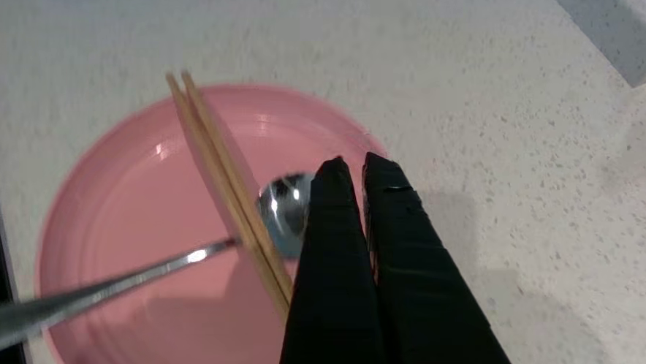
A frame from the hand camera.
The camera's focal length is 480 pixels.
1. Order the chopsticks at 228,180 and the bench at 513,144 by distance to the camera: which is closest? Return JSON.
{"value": "chopsticks"}
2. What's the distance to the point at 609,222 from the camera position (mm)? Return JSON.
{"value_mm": 317}
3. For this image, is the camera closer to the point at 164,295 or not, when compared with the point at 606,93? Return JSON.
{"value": true}
